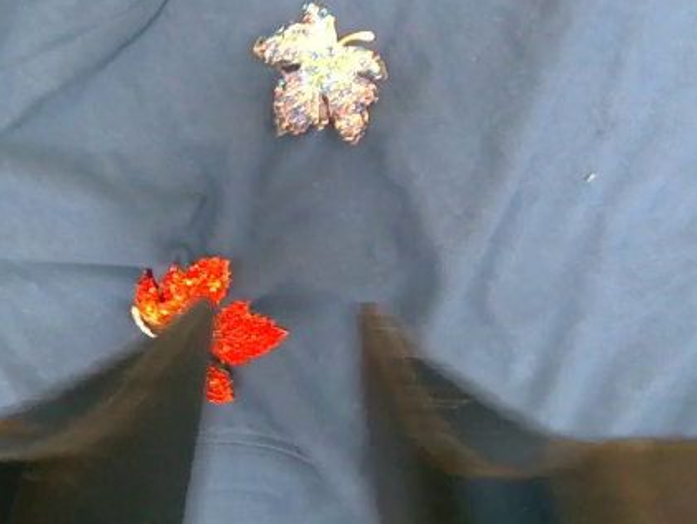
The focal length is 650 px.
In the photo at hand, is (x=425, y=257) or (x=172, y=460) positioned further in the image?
(x=425, y=257)

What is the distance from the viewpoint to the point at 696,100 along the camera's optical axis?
22.1 cm

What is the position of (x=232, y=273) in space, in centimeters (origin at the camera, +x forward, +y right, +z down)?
(20.1, -3.6, 0.4)

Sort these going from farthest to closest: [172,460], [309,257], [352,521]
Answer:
[352,521] → [309,257] → [172,460]

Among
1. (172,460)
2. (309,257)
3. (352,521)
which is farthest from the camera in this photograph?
(352,521)

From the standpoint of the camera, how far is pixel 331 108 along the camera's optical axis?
19.6cm

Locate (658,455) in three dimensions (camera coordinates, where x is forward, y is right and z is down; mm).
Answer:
(35, 16, 10)

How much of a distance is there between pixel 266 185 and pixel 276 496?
105 mm

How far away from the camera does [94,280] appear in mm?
192

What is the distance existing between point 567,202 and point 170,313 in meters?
0.134

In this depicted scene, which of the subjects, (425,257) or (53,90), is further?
(425,257)

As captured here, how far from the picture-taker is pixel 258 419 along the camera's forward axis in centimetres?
21.3

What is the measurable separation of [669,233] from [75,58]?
20.2cm

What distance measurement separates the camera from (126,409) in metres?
0.083

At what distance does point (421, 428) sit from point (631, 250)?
174 mm

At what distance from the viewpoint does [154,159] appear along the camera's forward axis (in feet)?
0.620

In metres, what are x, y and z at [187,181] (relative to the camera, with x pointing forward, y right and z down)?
(0.192, -0.049, -0.025)

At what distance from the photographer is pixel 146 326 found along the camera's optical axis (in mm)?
197

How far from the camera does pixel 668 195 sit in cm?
22.6

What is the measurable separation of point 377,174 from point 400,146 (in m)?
0.011

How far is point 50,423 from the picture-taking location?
0.248ft

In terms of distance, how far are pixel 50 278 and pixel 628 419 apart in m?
0.203
